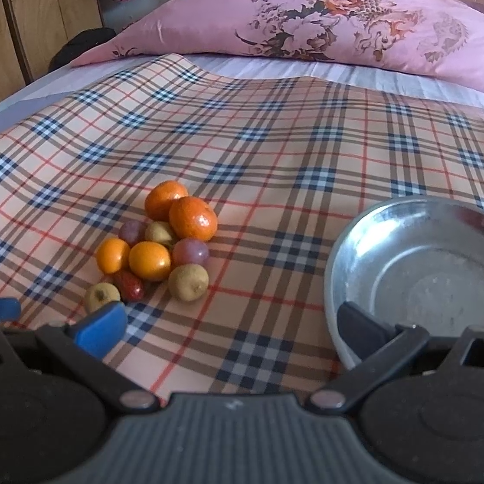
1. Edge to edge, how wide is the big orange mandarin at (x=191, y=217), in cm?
4.1
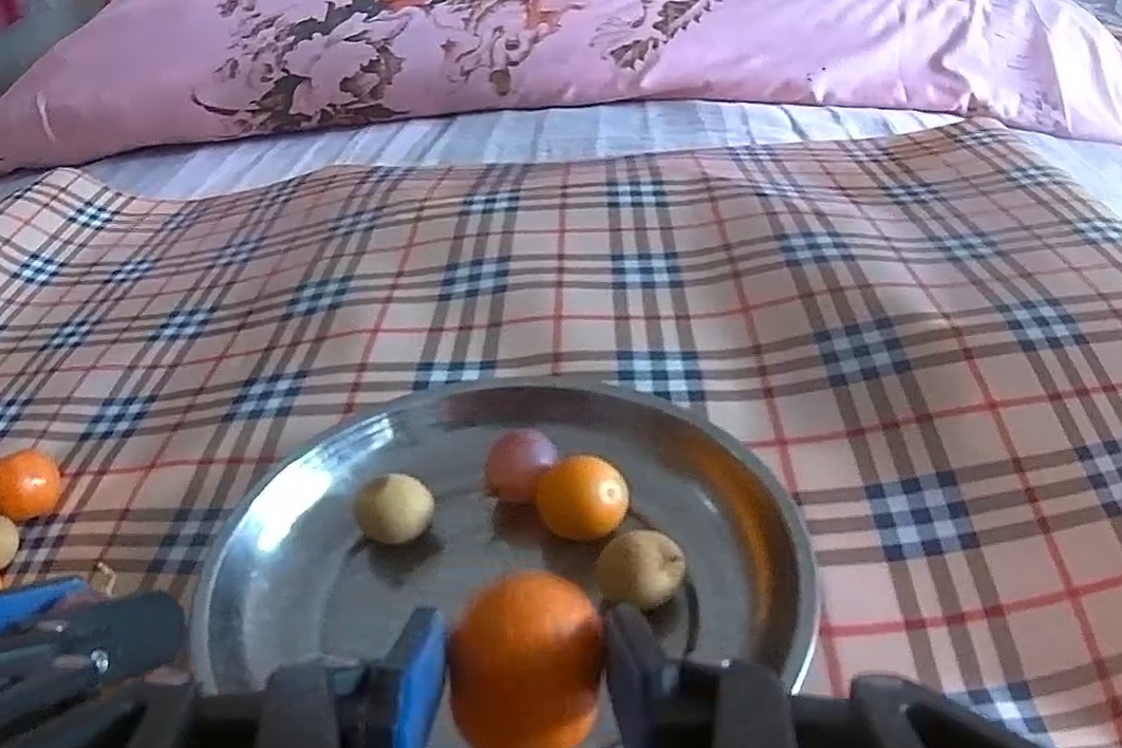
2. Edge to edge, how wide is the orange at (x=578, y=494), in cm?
3.6
